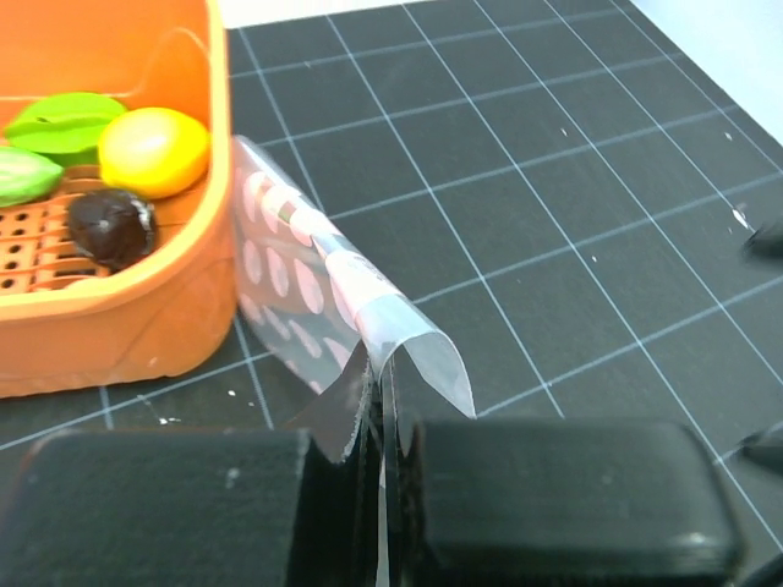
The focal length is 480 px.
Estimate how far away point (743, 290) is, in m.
0.468
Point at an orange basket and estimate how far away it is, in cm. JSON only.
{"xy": [80, 327], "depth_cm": 23.5}
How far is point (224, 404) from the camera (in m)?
0.355
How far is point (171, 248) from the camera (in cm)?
22.0
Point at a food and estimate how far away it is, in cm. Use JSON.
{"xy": [153, 149], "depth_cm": 36.3}
